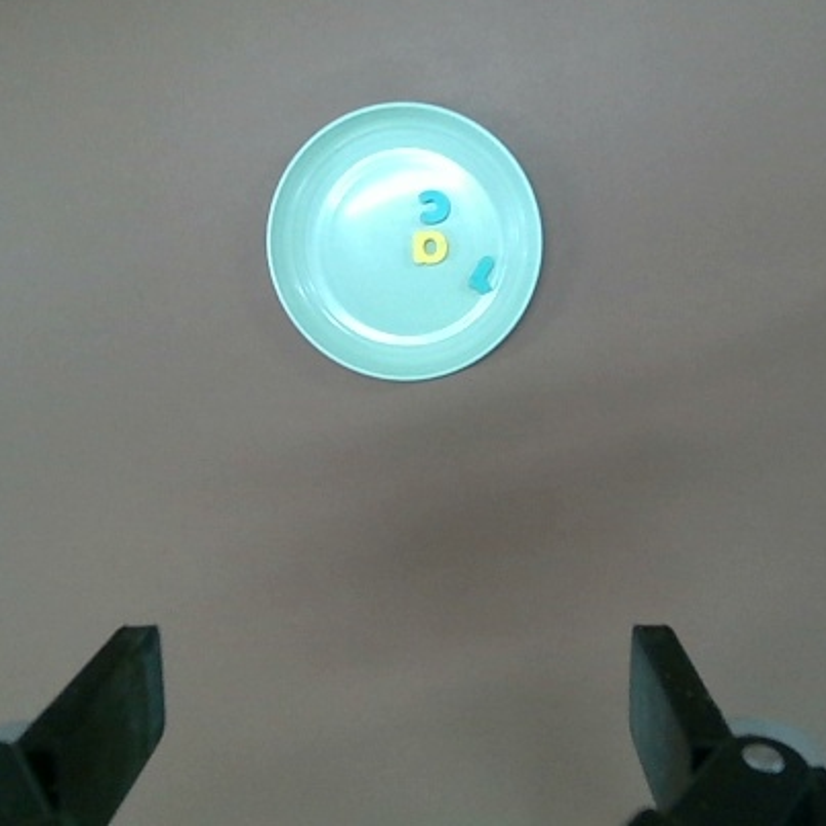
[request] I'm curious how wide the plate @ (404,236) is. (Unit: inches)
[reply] 7.8 in.
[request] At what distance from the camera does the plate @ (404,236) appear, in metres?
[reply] 0.585 m.
